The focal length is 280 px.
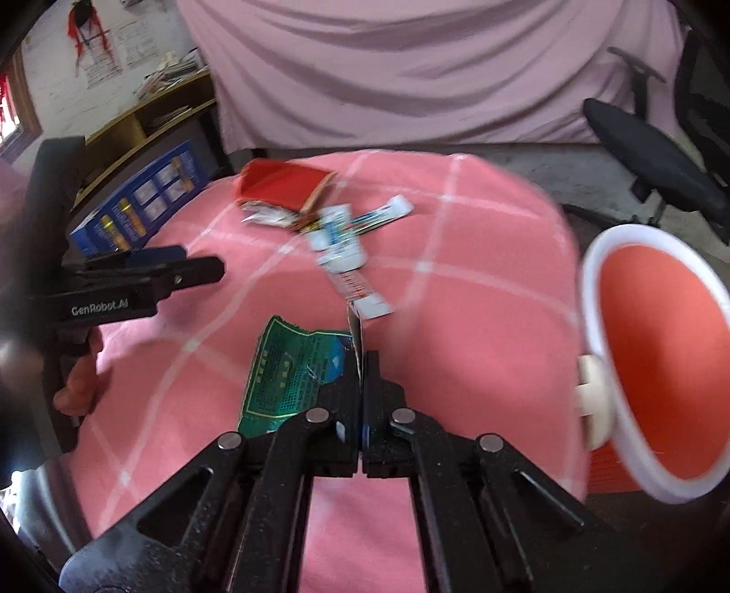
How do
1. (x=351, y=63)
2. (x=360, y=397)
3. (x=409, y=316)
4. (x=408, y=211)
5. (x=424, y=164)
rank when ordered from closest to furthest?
(x=360, y=397), (x=409, y=316), (x=408, y=211), (x=424, y=164), (x=351, y=63)

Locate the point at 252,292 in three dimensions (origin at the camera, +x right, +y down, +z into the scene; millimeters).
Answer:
(-68, 1, 167)

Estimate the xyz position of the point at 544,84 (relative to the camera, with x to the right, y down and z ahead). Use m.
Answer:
(0.563, -0.633, 0.535)

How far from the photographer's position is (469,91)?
0.67 meters

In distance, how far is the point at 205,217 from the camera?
255 millimetres

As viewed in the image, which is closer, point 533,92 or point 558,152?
point 533,92

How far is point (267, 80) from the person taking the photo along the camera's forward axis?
2.612 ft

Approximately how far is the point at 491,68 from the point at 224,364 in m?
0.98

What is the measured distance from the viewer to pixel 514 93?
611 millimetres

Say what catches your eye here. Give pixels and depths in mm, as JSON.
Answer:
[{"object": "bin", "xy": [589, 283], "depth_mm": 155}]

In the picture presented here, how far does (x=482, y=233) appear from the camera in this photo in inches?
7.13

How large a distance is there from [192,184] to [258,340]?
29.1cm

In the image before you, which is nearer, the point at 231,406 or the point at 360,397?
the point at 360,397

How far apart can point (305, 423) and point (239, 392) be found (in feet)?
0.20

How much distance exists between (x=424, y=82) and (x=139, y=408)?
1.00 m

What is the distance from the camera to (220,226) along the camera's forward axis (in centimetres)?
23.5

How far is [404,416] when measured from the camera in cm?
7.6

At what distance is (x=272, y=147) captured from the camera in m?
1.03
